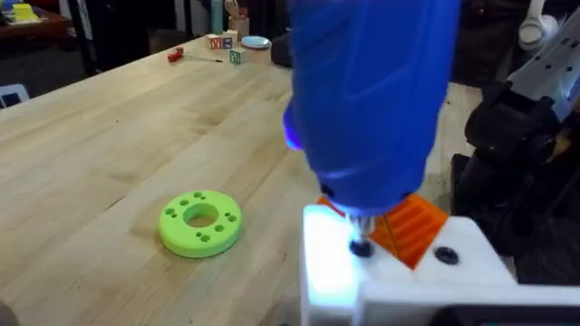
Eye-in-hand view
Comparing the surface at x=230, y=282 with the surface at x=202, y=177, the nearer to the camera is the surface at x=230, y=282.
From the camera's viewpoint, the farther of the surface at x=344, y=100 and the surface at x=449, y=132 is the surface at x=449, y=132.
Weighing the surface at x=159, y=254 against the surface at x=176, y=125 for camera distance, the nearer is the surface at x=159, y=254.
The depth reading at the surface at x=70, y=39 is 338.9 cm.
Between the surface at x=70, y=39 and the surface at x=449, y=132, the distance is 395.1 cm.
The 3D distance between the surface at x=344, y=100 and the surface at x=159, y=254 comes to 31.3 cm.
